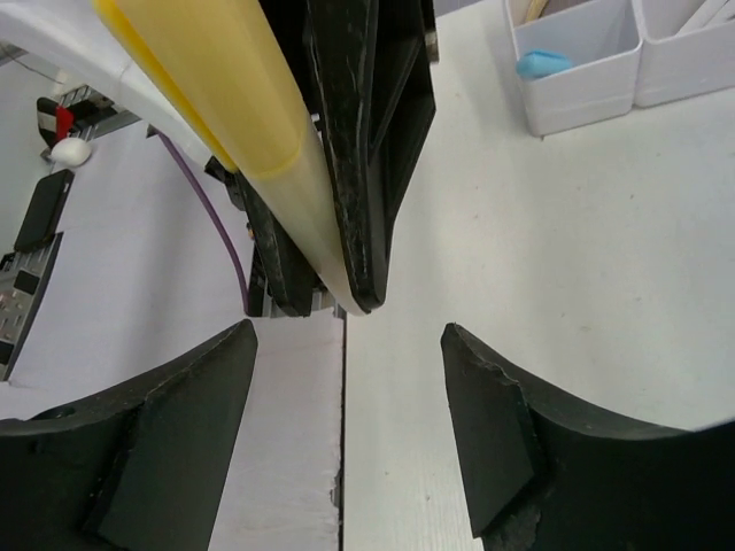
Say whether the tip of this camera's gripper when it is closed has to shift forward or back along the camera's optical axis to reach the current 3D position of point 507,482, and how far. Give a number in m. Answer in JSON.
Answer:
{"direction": "back", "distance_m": 0.066}

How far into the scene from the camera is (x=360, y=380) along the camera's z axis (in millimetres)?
401

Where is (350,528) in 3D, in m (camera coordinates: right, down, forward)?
(-0.013, 0.192, 0.349)

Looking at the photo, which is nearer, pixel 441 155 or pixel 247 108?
pixel 247 108

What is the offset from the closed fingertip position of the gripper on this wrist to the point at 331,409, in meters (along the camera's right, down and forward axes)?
(-0.026, 0.096, 0.249)

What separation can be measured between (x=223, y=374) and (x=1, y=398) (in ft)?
2.20

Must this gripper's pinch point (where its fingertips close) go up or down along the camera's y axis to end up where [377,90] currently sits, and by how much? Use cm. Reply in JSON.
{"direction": "up", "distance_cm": 7.0}

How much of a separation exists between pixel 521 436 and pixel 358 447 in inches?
12.63

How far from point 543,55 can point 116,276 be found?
573mm

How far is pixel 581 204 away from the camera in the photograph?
39.3 cm

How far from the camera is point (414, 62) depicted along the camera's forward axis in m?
0.14

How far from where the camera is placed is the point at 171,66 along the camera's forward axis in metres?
0.07

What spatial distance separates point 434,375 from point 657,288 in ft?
0.60

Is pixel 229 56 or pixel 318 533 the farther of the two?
pixel 318 533

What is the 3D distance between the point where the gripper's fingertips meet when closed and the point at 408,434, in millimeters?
243

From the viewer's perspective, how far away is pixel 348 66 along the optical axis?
0.10 m

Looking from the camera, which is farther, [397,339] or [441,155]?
[441,155]

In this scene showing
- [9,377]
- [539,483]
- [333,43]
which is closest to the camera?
[539,483]

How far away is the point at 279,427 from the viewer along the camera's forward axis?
41.2cm

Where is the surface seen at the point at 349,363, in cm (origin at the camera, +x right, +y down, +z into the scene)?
(-1.7, 7.4, 41.2)

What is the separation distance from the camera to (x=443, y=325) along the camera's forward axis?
393 millimetres

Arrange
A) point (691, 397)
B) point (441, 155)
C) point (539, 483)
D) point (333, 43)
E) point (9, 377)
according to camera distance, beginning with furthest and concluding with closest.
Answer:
point (9, 377)
point (441, 155)
point (691, 397)
point (333, 43)
point (539, 483)

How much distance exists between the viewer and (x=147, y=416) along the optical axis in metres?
0.08

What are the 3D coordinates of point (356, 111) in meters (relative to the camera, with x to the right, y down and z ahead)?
(-0.003, -0.038, 0.100)

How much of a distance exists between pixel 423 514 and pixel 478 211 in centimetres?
26.8

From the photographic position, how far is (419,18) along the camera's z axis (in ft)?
0.42

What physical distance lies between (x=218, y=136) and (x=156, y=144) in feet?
2.39
